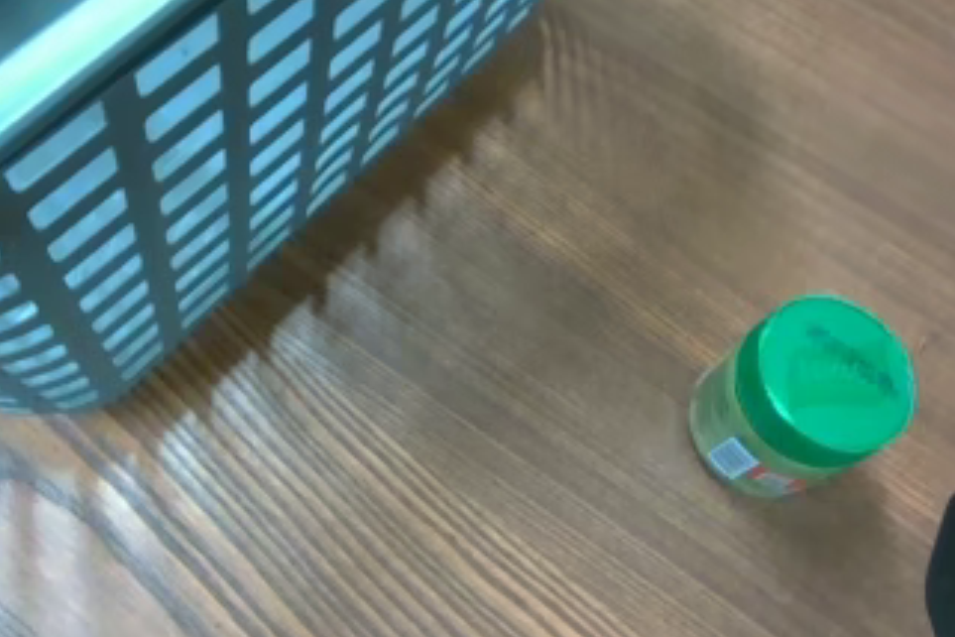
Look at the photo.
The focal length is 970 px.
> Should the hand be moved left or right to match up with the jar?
Right.
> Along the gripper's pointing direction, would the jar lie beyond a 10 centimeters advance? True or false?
True.
